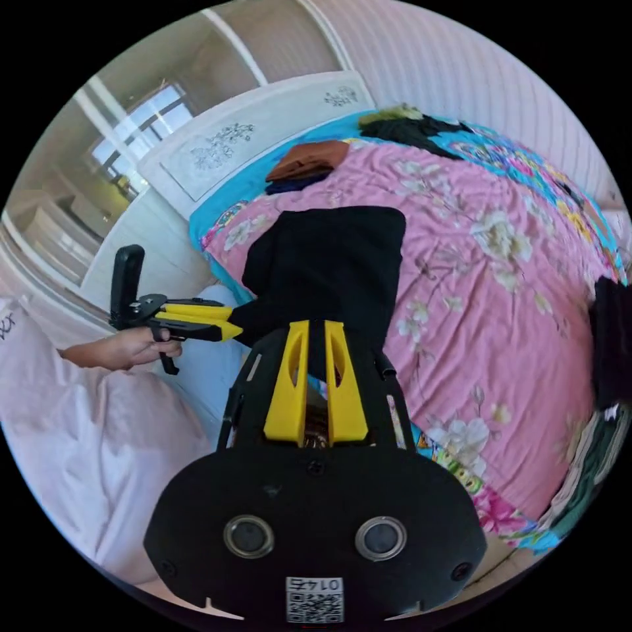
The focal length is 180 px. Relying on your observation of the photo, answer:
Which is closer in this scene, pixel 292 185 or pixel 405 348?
pixel 405 348

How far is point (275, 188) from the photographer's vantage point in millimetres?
587

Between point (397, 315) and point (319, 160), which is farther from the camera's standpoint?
point (319, 160)

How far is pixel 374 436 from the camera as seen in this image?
0.184 feet

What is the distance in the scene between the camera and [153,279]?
101.7 cm

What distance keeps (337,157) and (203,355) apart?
78.9 cm

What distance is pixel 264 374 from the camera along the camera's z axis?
80mm

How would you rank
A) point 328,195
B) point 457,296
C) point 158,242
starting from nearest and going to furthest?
point 457,296
point 328,195
point 158,242

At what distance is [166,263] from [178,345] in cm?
127.8

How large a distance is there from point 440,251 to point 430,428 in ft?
1.08

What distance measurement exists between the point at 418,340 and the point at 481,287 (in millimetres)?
169

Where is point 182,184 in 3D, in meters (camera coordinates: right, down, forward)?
(-0.771, -0.795, 0.714)

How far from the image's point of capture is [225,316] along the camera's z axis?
0.23m

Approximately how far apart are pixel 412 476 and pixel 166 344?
30.3 cm

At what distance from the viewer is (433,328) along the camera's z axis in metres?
0.26

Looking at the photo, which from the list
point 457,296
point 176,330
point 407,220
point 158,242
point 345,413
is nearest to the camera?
point 345,413

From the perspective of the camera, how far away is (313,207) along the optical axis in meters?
0.47

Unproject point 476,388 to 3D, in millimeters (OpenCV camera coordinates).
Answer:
(241, 98, 205)

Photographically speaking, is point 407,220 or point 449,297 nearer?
point 449,297

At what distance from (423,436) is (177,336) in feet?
1.21

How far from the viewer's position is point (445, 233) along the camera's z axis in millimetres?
325

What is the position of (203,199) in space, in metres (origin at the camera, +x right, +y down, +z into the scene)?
(-0.686, -0.743, 0.847)

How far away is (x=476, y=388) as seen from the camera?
0.20 m
